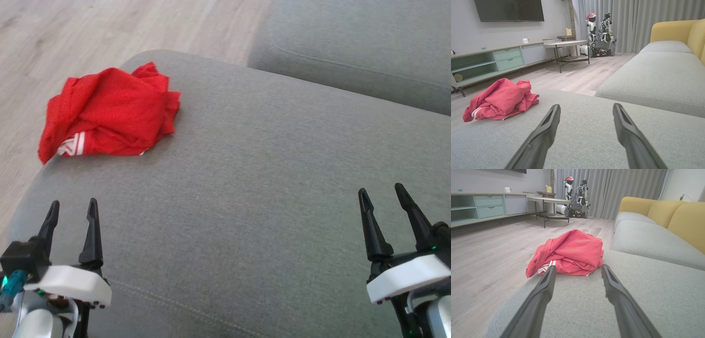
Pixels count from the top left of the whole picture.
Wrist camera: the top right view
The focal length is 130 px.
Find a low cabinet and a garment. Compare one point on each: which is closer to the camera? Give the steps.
Low cabinet: at (492, 60), depth: about 191.1 cm
Garment: at (502, 99), depth: about 40.5 cm
Compare the depths: 40.5 < 191.1
Closer: garment
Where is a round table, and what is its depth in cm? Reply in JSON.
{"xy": [566, 45], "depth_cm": 209.6}
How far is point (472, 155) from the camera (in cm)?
29.5
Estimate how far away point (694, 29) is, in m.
1.665
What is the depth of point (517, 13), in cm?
224.8
